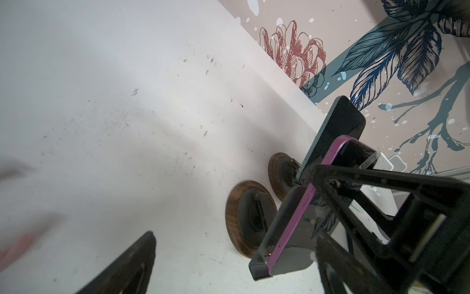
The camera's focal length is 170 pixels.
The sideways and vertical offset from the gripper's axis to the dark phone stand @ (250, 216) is 0.02m to the right and 0.09m down.
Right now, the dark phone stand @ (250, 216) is 0.13m from the gripper tips.
